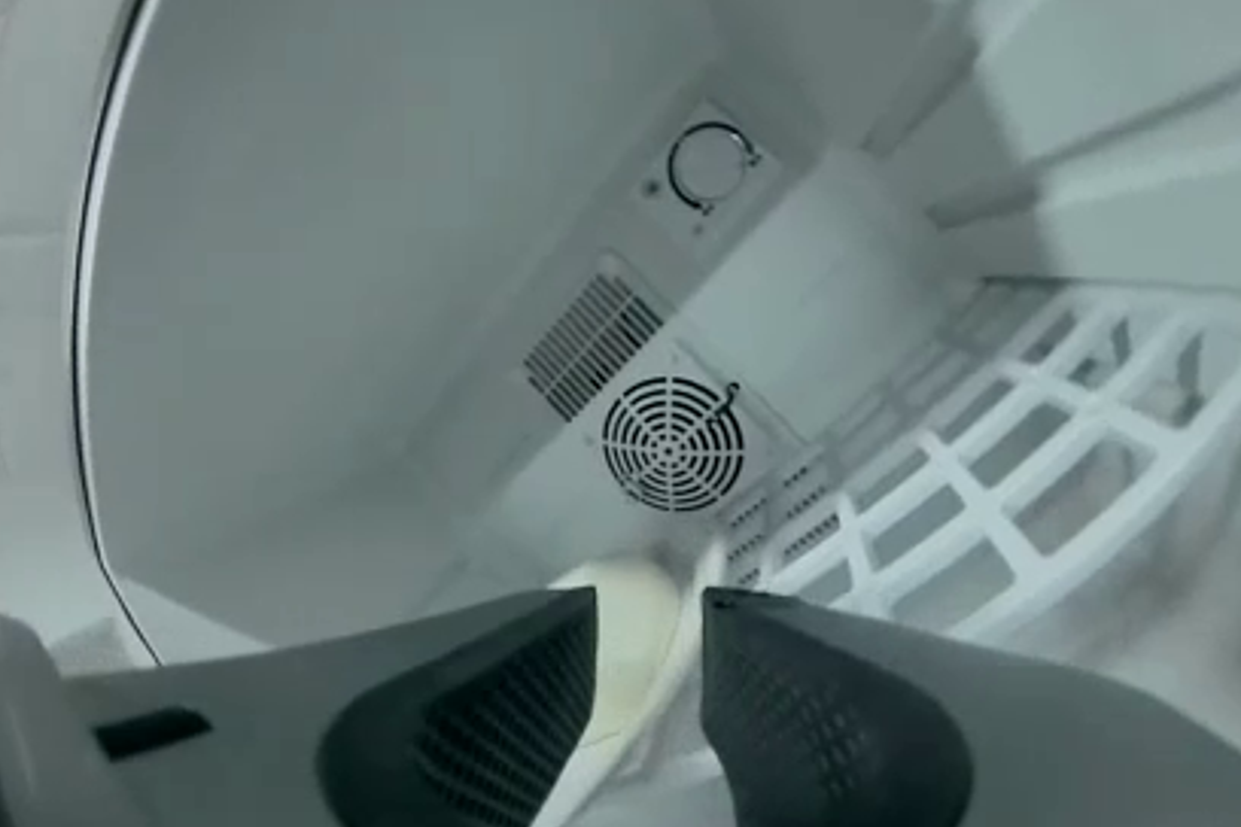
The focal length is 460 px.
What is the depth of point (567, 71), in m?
0.143
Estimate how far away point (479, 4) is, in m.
0.098
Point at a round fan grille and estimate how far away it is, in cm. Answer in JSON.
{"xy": [676, 448], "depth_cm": 24.3}
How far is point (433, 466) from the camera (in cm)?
30.6
